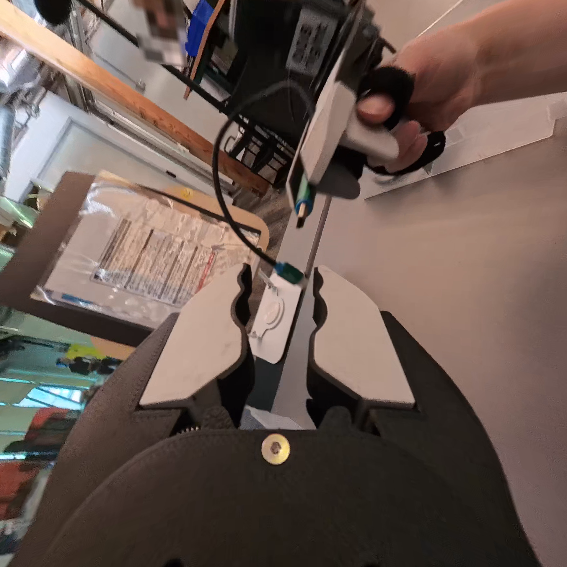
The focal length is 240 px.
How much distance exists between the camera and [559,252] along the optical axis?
9.25 inches

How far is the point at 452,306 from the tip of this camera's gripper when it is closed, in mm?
258

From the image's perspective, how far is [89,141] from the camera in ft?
10.762

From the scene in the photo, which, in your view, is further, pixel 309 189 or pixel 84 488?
pixel 309 189

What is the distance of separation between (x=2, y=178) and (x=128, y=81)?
114.92 inches

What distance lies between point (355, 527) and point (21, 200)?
171.46 inches

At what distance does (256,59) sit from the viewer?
3.118 ft

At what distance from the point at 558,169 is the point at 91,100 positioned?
5.221 metres

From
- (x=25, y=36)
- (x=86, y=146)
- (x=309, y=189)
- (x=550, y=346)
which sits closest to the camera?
(x=309, y=189)

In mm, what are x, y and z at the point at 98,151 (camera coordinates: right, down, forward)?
(-2588, -1856, 3333)

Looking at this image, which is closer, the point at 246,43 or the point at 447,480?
the point at 447,480

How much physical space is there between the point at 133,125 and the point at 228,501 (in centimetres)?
524.3

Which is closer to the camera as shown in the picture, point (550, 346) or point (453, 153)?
point (550, 346)

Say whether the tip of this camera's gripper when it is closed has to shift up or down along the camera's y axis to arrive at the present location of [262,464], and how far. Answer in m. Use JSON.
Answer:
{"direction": "down", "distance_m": 0.044}

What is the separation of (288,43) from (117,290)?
419mm

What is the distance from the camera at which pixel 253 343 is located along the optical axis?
2.043ft

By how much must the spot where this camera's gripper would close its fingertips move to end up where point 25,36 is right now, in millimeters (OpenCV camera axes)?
(-2145, -2045, 1835)

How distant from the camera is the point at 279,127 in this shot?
35.83 inches

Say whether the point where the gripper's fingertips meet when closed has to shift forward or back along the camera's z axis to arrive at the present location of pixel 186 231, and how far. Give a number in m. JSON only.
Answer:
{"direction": "forward", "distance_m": 0.315}

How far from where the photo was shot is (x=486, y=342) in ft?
0.832

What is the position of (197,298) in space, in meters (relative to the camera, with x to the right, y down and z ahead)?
(-0.036, 0.006, 0.099)

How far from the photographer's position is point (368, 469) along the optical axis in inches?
1.84

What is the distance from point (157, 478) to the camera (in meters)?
0.045

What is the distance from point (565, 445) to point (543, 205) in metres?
0.231

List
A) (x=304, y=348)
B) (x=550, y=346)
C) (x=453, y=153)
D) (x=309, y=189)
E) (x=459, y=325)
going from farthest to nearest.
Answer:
1. (x=304, y=348)
2. (x=453, y=153)
3. (x=459, y=325)
4. (x=550, y=346)
5. (x=309, y=189)

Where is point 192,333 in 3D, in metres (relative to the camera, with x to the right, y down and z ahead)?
(-0.032, 0.017, 0.082)

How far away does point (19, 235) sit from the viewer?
4542 millimetres
